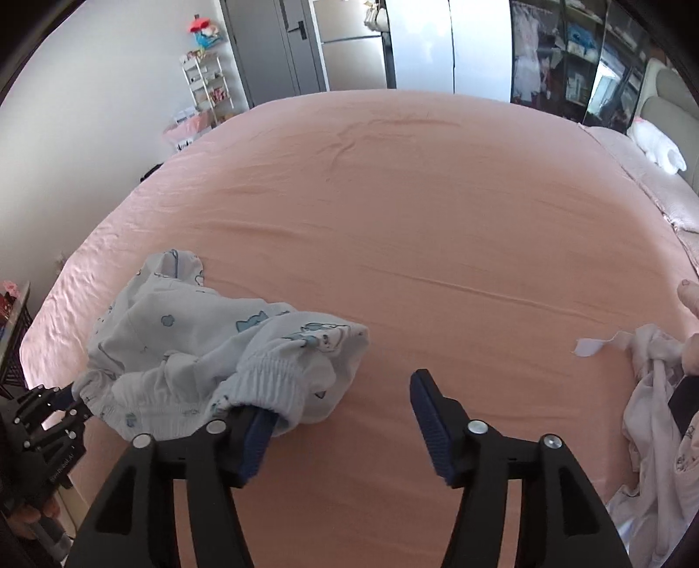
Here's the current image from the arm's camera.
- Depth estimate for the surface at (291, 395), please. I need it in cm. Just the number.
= 9.8
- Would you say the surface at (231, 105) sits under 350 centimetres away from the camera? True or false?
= true
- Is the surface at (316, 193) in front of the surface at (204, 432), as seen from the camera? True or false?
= false
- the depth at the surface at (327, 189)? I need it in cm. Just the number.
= 33.8
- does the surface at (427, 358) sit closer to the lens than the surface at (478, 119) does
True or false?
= true
